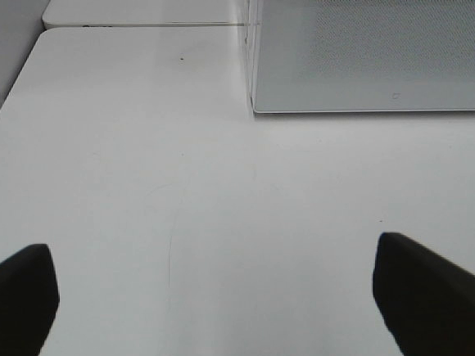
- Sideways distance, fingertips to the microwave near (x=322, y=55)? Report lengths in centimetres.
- From here, 13 cm right.
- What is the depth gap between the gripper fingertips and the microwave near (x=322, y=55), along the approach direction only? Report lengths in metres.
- That'd be 0.38 m.
